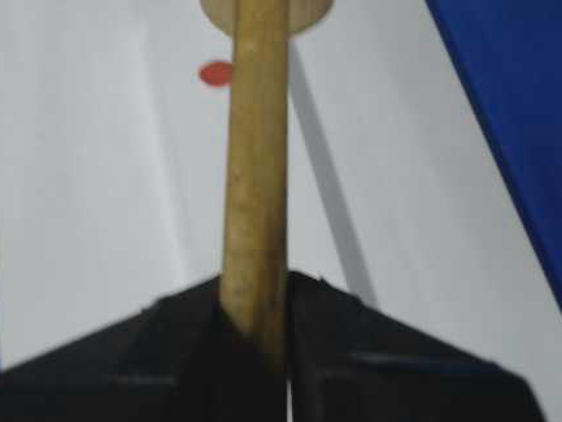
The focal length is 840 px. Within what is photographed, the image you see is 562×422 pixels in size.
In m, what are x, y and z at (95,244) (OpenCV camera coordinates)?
(-0.079, 0.014, 0.359)

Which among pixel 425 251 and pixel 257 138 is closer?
pixel 257 138

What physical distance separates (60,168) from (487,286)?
19.3 cm

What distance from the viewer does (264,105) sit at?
0.14 metres

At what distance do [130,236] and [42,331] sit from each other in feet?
0.18

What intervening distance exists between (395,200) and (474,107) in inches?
2.62

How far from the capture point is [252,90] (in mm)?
142

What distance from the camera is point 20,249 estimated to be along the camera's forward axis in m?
0.36

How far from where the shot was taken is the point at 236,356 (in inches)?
4.97

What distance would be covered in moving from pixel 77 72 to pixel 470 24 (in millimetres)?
192

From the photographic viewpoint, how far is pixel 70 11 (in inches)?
16.67

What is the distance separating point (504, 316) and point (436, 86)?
0.12 m

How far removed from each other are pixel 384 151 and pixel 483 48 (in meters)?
0.08

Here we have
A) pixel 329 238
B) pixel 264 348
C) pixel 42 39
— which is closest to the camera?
pixel 264 348

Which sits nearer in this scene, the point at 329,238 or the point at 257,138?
the point at 257,138

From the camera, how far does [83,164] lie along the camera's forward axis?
379 millimetres

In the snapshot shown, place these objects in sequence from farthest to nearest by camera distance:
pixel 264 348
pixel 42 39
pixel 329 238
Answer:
pixel 42 39 → pixel 329 238 → pixel 264 348

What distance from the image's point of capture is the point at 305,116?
389 millimetres

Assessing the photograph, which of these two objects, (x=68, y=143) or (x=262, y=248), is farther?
(x=68, y=143)

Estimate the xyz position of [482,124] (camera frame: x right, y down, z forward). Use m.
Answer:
(0.092, -0.040, 0.390)

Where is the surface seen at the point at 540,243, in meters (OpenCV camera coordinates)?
(0.110, 0.014, 0.360)

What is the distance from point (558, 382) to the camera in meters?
0.33

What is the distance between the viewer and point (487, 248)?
0.35 m
